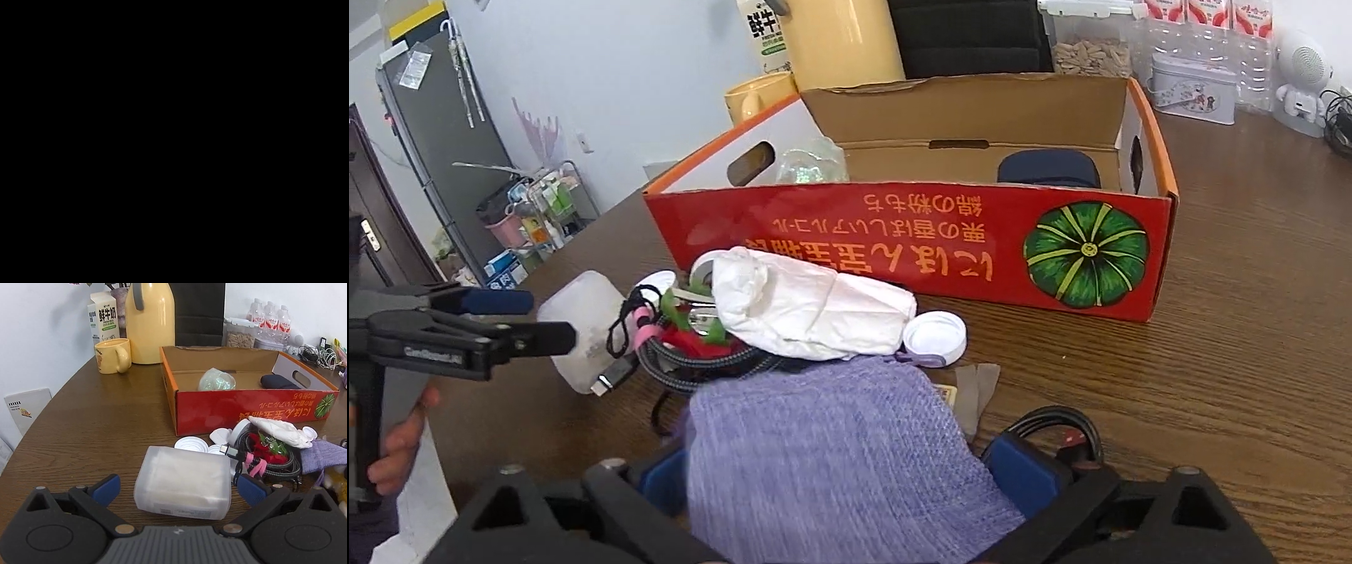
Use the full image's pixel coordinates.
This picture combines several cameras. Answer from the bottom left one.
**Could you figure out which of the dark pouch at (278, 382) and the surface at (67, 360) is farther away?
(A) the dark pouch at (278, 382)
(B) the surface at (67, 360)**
B

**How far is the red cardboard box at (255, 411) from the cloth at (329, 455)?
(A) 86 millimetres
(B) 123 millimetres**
B

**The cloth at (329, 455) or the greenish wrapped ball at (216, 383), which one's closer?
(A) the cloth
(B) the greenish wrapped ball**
A

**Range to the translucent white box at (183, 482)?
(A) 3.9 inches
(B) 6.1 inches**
B

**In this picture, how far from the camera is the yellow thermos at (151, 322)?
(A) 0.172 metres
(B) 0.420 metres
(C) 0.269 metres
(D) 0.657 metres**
B

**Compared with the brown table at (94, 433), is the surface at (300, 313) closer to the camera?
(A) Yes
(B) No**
B

